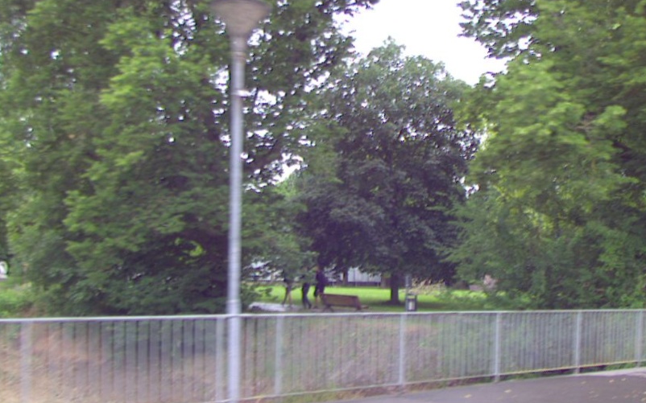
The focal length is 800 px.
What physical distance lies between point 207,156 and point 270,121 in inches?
97.8

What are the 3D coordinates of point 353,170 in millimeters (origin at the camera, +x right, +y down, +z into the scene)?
(1346, -1273, 35462)

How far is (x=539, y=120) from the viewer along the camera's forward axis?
1302cm

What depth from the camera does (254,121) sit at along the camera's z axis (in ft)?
84.1

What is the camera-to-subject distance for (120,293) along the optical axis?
1057 inches

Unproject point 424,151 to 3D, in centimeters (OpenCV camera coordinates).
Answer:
(488, -227, 3857)

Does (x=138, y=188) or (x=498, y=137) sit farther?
(x=138, y=188)

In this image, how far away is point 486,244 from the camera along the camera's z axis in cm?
1991

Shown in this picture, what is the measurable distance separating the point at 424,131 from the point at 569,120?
84.1ft

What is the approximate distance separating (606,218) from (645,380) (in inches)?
269

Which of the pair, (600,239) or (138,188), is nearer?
(600,239)

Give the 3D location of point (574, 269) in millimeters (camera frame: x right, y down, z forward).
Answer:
(5756, 1509, 18162)

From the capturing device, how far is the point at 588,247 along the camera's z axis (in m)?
19.2

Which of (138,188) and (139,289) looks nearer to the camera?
(138,188)

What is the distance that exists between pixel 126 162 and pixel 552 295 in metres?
12.7

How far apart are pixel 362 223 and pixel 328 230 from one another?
2534mm

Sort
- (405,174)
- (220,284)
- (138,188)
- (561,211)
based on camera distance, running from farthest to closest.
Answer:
(405,174), (220,284), (138,188), (561,211)

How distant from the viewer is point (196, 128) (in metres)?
24.7

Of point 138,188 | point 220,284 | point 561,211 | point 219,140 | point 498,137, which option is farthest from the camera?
point 220,284

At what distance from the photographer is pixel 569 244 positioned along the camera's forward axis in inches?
715

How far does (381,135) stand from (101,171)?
17.3 metres

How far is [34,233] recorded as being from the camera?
27957 millimetres

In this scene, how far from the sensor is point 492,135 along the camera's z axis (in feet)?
51.6
